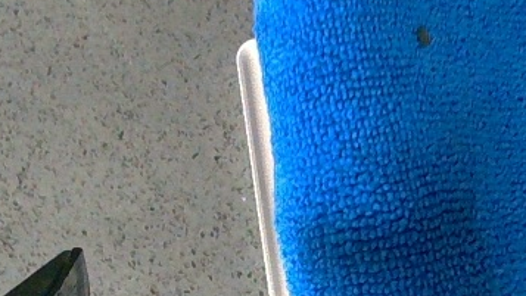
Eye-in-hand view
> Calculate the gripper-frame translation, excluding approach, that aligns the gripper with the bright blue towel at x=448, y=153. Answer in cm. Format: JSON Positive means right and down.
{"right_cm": 3, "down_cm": -1}
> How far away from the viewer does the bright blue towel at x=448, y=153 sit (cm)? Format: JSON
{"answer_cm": 12}
